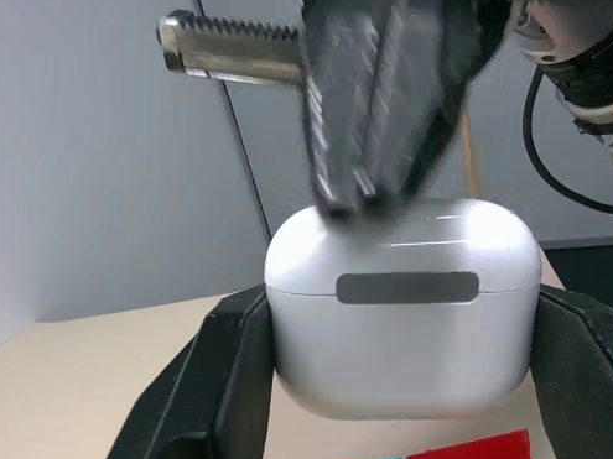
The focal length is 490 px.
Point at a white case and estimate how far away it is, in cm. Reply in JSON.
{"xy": [403, 317], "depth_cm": 8.7}
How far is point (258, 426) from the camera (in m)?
0.08
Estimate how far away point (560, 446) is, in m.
0.08
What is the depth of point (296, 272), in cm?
8.5
